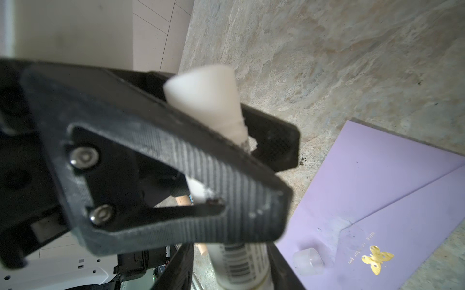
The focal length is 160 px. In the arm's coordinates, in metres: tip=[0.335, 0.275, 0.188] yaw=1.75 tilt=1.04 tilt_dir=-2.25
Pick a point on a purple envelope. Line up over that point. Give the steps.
Purple envelope: at (377, 188)
Where the gripper would land: (321, 221)
Gap right in the image ~ 0.058 m
Gap up in the image ~ 0.036 m
Image right, in the arm's axes = (cos(yaw), sin(yaw)) = (cos(1.75), sin(1.75)) = (-0.178, 0.984)
Image up, in the arm's axes = (-sin(yaw), cos(yaw)) = (-0.984, -0.178)
Move = gap right * image right + gap up * image up = 0.058 * (-0.178, 0.984) + 0.036 * (-0.984, -0.178) = (-0.046, 0.051) m
Goal = tip + move = (0.335, 0.275) + (-0.046, 0.051) = (0.289, 0.326) m
Length of the move = sqrt((-0.046)**2 + 0.051**2) = 0.069 m
Lined up to begin with (within 0.02 m)? 0.069 >= 0.02, so no
